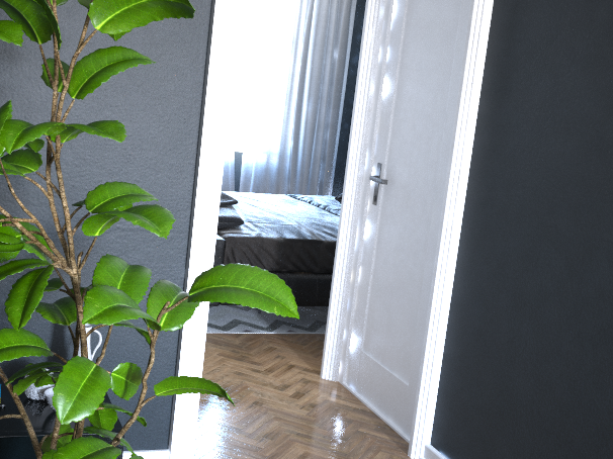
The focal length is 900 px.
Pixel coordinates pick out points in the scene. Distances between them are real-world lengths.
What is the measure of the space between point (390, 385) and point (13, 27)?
2.87 metres

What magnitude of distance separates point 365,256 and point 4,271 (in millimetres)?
2709

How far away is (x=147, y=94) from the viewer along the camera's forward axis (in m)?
3.17

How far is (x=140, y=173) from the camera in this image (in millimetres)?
3220

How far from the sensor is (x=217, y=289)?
6.78 feet

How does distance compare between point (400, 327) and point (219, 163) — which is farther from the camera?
point (400, 327)

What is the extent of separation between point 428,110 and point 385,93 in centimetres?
41

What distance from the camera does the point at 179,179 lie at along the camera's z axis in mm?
3282

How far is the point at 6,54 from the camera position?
117 inches

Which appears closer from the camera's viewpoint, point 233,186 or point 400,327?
point 400,327

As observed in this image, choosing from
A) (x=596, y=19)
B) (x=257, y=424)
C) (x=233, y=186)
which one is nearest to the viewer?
(x=596, y=19)

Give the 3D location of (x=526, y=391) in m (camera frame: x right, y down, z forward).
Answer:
(0.78, 0.58, 3.32)

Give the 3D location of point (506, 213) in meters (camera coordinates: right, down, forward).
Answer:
(0.75, -0.06, 3.46)

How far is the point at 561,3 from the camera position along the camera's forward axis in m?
3.20

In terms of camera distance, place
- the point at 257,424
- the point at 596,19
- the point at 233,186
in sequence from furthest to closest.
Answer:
1. the point at 233,186
2. the point at 257,424
3. the point at 596,19

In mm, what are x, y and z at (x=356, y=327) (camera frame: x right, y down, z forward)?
(251, 495, 4623)

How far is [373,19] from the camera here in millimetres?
4442

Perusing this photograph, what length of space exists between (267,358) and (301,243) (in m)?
0.88

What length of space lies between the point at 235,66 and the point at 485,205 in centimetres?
477

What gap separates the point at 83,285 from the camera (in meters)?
3.22

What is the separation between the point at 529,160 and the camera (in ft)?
11.0

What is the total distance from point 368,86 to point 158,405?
196 cm

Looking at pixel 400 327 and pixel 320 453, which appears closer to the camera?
pixel 320 453
